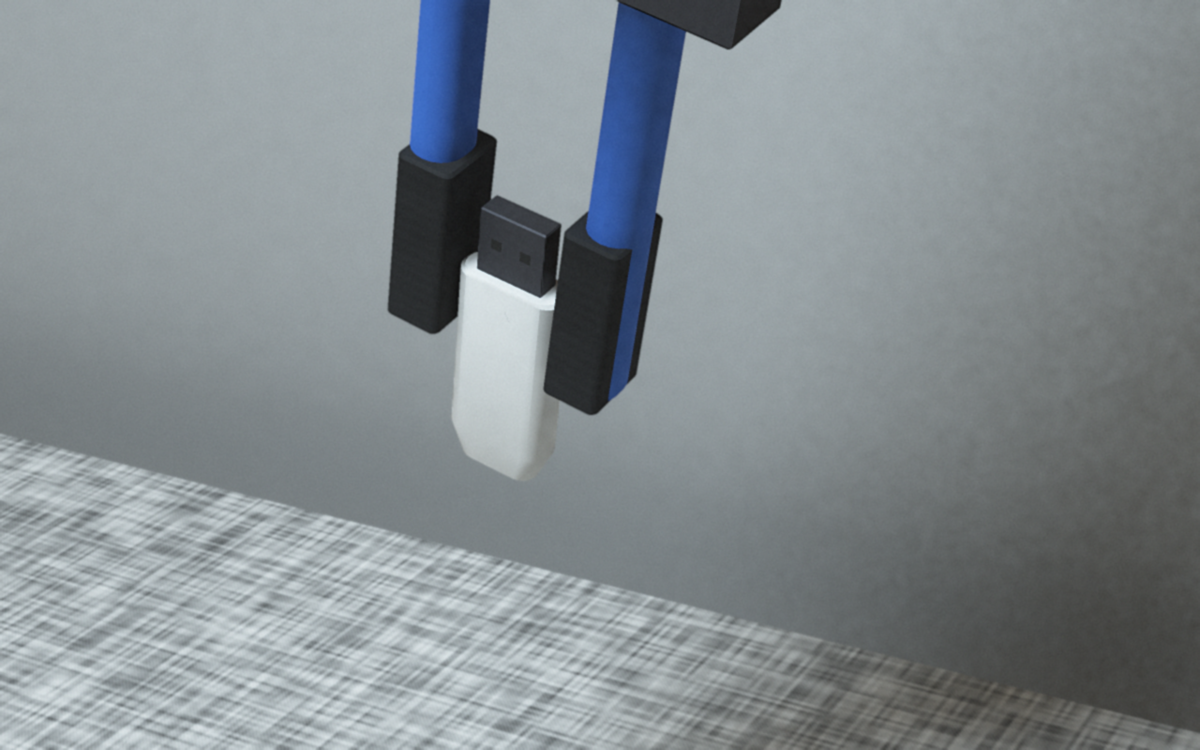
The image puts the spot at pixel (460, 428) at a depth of 0.36 m.
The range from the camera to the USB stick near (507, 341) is 0.35 m.
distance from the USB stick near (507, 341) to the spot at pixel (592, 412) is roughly 0.02 m
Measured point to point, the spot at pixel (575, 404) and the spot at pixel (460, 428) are 0.03 m apart.
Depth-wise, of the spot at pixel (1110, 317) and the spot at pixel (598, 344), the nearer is the spot at pixel (598, 344).
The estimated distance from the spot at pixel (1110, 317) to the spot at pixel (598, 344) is 0.25 m.
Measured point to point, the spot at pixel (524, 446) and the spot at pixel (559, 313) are 0.03 m apart.
